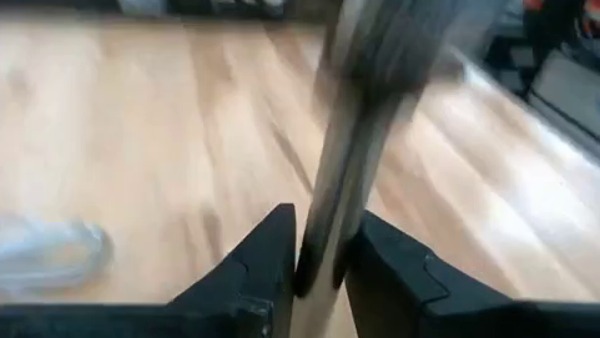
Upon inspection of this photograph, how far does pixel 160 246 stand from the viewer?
0.725 feet

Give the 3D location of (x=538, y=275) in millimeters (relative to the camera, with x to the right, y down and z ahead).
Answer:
(146, 65, 255)

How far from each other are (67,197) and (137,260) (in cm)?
6.5

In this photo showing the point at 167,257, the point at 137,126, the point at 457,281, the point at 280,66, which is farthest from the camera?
the point at 280,66

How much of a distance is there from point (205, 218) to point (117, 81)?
17.0 cm

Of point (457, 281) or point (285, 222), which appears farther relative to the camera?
point (285, 222)

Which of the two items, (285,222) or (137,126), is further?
(137,126)

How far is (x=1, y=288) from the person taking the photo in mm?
185

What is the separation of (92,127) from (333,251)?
0.260 m

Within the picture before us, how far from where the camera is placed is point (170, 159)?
277 millimetres

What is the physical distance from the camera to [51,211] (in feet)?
0.742

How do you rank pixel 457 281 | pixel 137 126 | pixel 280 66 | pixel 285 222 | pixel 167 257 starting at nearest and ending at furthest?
1. pixel 457 281
2. pixel 285 222
3. pixel 167 257
4. pixel 137 126
5. pixel 280 66

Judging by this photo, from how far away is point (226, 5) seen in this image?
47.2 centimetres

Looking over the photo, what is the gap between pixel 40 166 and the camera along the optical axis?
249 millimetres

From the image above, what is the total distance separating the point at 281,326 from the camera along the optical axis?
68 millimetres

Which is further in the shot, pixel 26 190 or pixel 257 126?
pixel 257 126

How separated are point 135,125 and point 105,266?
125mm

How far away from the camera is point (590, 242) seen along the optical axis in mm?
286

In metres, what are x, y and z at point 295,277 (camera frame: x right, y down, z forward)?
(-0.001, 0.022, 0.085)

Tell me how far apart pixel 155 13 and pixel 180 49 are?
0.092 meters

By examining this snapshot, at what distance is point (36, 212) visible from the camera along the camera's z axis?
0.734 feet

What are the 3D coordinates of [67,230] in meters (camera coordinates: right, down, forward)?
(-0.128, 0.034, 0.218)

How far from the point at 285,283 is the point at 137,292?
154mm
